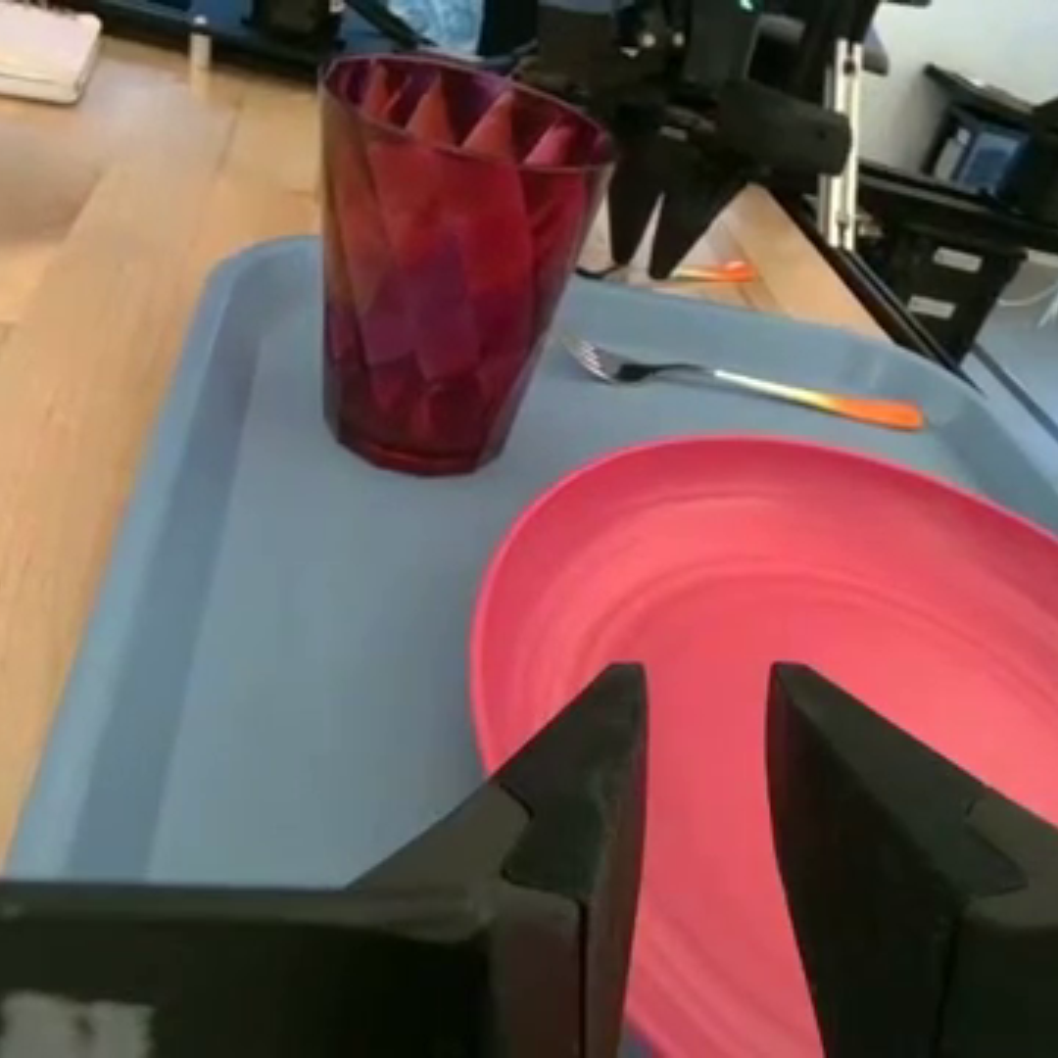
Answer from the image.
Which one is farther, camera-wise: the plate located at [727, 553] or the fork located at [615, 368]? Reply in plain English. The fork sits farther back.
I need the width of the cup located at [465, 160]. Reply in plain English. Looks like 3.0 inches.
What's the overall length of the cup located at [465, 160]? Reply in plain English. 5.2 inches.
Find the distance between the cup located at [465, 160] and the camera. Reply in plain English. Roughly 10.1 inches from the viewpoint.
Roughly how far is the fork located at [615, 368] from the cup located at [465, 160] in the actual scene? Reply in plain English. I get 7.1 inches.
